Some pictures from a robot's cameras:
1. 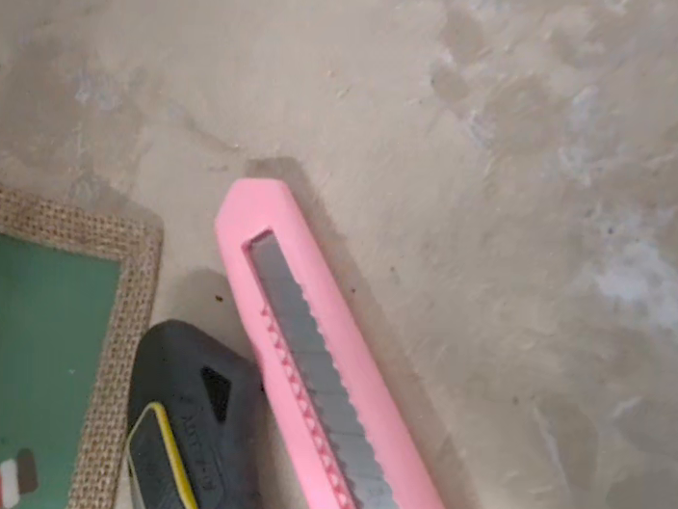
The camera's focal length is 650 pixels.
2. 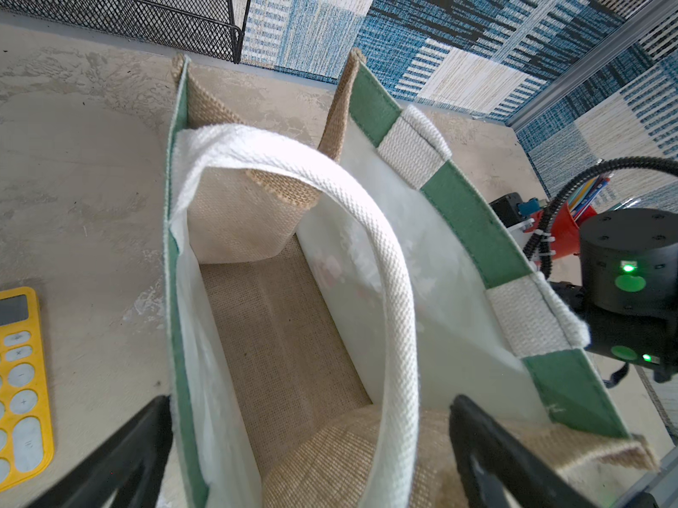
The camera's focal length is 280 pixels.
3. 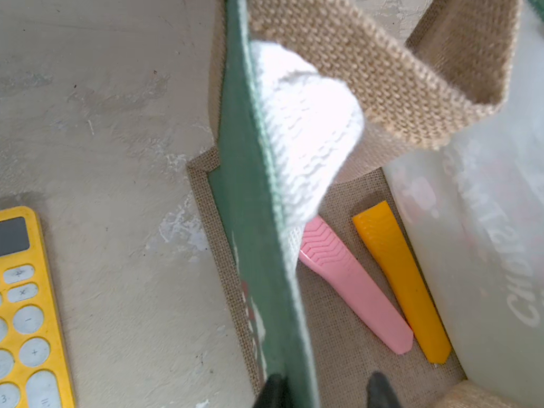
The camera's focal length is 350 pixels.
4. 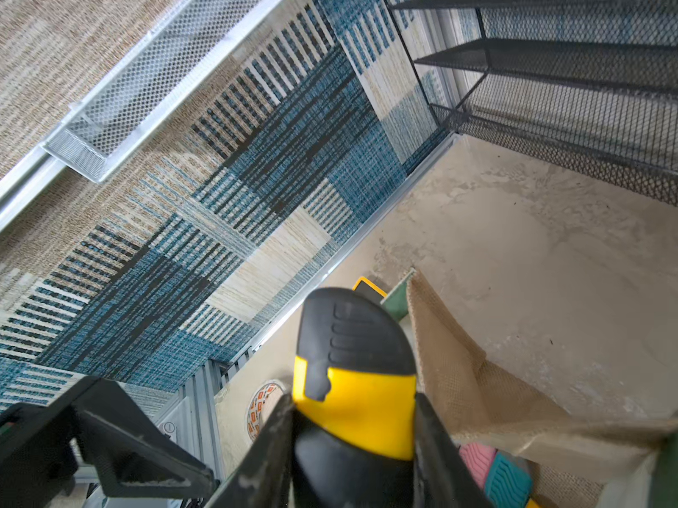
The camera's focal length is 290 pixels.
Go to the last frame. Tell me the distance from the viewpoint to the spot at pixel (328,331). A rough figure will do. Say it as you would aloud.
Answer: eighty-five millimetres
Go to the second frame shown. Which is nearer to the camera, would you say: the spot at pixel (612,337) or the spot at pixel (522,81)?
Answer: the spot at pixel (612,337)
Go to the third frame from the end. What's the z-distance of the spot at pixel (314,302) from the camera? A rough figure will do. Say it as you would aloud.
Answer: three hundred fifty-eight millimetres
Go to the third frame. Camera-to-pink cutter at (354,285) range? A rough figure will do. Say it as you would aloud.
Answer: two hundred eighty-four millimetres
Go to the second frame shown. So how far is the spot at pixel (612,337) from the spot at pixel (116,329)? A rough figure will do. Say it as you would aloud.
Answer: four hundred forty-eight millimetres
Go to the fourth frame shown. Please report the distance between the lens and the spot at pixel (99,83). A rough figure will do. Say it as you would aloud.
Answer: three hundred twenty-one millimetres
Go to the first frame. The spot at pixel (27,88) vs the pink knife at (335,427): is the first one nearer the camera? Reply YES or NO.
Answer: NO
